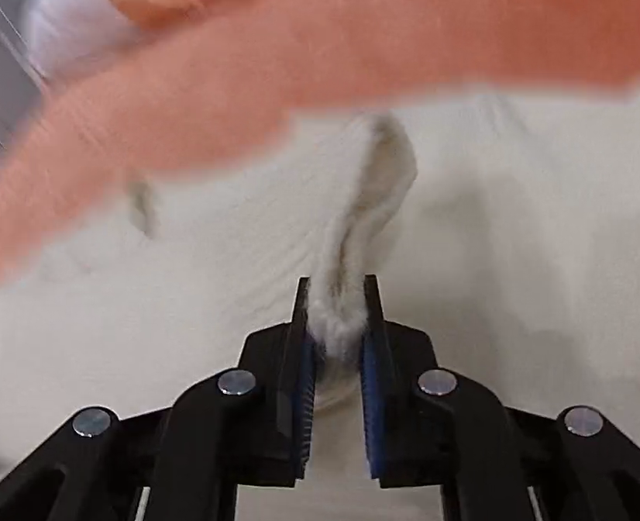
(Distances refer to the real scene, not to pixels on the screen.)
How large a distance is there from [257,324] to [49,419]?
0.510 feet

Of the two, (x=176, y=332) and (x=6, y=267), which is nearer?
(x=176, y=332)

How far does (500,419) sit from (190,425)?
5.0 cm

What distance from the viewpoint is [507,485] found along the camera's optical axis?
0.060m

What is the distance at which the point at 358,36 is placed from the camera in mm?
378

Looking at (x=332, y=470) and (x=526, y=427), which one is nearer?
(x=526, y=427)

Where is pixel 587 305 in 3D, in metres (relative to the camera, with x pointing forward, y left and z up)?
(0.148, -0.092, -0.019)

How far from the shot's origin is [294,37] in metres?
0.441

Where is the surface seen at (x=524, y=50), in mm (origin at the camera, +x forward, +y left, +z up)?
(262, -131, 129)

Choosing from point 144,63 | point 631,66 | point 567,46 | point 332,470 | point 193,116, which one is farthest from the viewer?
point 144,63

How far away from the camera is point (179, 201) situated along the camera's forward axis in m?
0.326

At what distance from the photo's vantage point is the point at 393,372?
9.0cm

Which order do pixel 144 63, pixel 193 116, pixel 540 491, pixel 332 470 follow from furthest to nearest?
1. pixel 144 63
2. pixel 193 116
3. pixel 332 470
4. pixel 540 491

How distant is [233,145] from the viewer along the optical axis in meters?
0.358

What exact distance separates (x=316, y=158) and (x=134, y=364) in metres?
0.158

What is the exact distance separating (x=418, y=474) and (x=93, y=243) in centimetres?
33.9

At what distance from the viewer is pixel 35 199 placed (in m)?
0.525

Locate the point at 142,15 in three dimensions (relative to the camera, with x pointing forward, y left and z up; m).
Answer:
(0.694, 0.309, 0.400)

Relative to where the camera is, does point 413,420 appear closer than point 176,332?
Yes

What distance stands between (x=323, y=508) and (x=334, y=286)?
0.087 m

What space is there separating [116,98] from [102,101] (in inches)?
2.03

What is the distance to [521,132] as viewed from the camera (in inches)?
7.97

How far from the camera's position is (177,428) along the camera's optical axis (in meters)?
0.072
